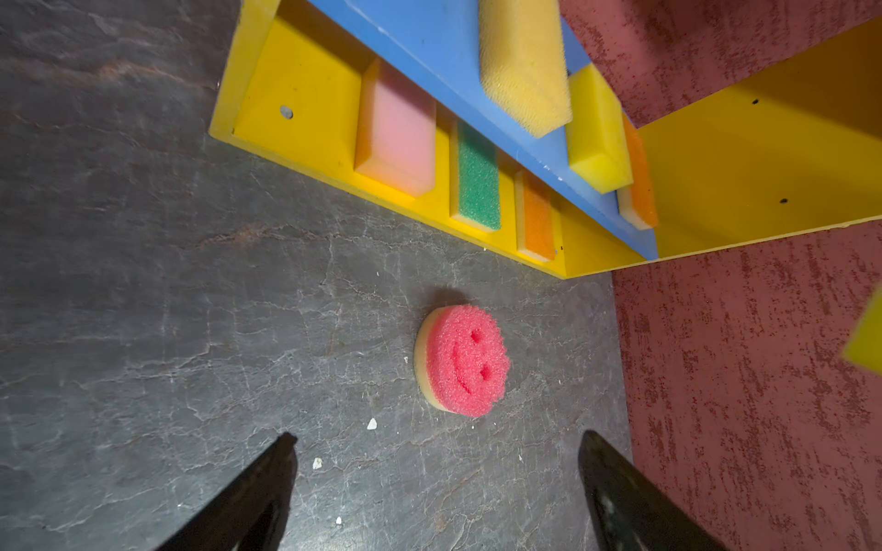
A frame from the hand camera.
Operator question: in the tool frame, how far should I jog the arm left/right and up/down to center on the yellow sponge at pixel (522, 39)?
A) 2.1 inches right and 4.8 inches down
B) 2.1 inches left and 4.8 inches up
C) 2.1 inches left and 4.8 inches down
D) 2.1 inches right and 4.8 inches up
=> D
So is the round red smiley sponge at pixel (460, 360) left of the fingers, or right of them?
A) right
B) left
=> A
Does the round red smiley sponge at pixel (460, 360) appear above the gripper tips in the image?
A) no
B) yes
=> B
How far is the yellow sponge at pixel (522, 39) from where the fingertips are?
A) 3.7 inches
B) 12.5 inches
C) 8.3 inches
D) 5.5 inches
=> C
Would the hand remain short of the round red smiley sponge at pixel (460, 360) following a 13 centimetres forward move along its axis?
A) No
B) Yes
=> B
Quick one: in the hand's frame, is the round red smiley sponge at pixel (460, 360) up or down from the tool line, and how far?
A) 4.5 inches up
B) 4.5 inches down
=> B
